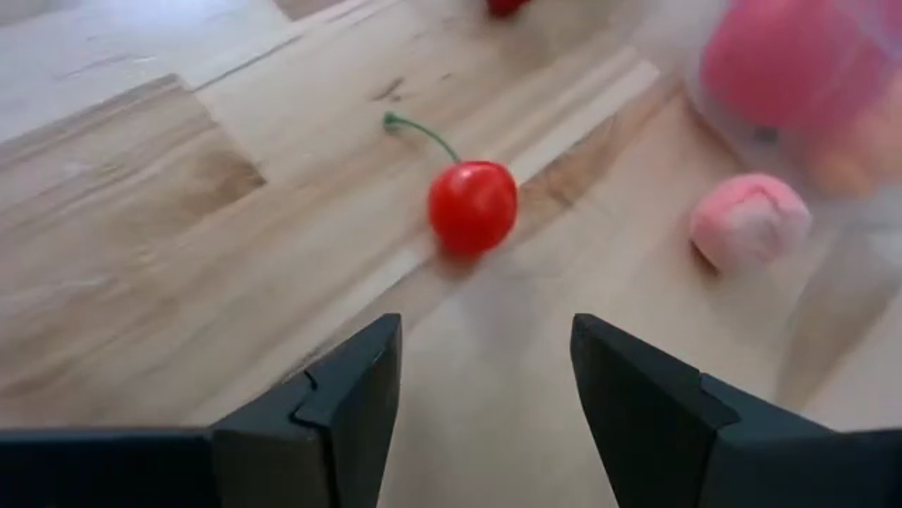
quick one: gripper goes right, does it move toward the pink berry? Return JSON.
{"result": true}
Which horizontal direction in the frame leads the pink berry to the red cherry? Return JSON.
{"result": "left"}
